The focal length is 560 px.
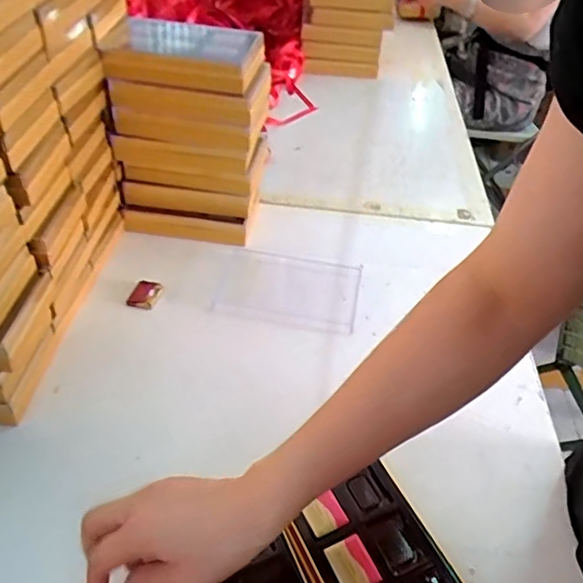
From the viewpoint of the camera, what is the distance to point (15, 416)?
538 mm

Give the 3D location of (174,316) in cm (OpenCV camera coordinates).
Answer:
(-13.8, 2.9, 66.6)

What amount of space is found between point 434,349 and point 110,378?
14.65 inches

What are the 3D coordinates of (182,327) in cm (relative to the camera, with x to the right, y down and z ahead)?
(-12.8, 4.2, 65.5)

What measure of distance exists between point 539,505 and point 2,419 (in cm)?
50.7

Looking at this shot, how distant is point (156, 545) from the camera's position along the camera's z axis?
0.342 m

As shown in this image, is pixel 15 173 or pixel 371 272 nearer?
pixel 15 173

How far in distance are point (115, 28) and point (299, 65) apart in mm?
608

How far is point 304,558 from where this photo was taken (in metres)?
0.420

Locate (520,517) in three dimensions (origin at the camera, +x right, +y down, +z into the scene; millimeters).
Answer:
(207, 203, 506)

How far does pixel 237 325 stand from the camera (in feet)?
2.188

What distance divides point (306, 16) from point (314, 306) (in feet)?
2.585

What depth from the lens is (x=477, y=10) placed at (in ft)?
5.196

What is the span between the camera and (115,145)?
0.704m

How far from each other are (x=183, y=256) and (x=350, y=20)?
752 mm

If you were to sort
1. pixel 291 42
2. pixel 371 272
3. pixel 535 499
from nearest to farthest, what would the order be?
pixel 535 499 < pixel 371 272 < pixel 291 42

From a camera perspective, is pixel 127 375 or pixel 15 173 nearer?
pixel 15 173

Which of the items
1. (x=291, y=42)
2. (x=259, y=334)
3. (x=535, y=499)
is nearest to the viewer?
(x=535, y=499)

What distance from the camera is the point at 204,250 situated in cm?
75.9

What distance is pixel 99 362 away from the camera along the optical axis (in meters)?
0.603

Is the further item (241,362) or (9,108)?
(241,362)

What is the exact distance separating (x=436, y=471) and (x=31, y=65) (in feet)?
1.709

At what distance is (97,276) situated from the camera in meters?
0.686
